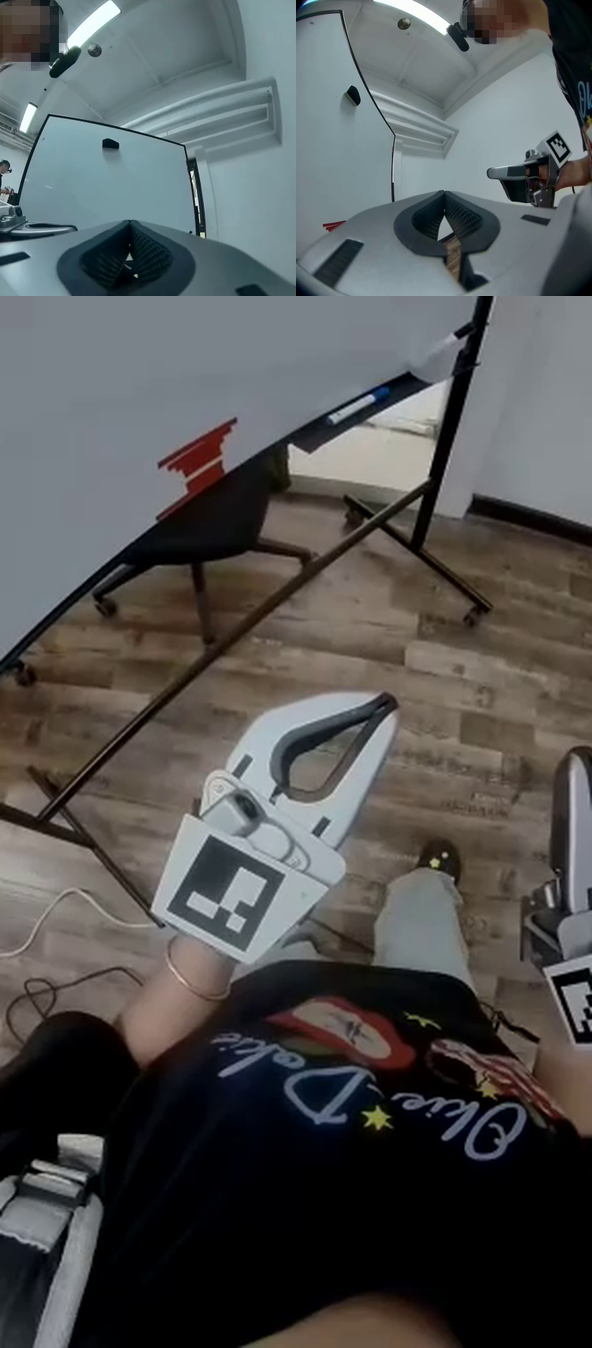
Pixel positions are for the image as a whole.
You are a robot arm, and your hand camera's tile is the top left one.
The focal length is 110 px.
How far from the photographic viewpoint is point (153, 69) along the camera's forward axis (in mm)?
1930

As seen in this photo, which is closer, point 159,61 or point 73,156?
point 73,156

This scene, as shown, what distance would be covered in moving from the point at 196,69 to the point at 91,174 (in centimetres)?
226.1

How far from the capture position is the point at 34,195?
0.379 metres

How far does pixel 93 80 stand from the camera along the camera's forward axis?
1.924 m

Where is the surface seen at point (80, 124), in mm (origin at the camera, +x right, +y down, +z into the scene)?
(-468, -181, 714)

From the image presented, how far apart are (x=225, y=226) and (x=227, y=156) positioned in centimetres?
73.3

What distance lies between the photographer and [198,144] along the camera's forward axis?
135.9 centimetres

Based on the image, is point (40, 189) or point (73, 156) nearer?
point (40, 189)

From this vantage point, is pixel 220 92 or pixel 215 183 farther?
pixel 215 183

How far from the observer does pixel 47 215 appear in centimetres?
36.9

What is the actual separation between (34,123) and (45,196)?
3552mm

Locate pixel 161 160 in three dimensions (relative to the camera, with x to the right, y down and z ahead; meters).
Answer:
(0.112, 0.097, 0.900)

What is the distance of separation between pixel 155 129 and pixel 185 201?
866mm

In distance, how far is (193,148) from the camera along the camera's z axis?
1.367m

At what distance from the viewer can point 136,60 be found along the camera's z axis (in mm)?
1768

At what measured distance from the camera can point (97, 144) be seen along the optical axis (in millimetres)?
704
